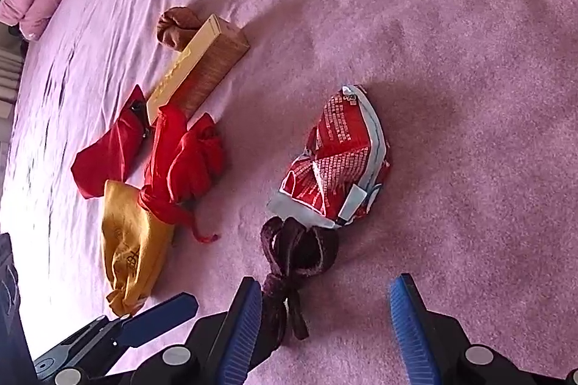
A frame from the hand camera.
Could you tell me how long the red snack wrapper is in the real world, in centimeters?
8.5
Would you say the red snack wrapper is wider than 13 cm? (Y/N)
N
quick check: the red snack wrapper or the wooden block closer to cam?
red snack wrapper
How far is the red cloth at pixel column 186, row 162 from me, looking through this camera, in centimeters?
28.0
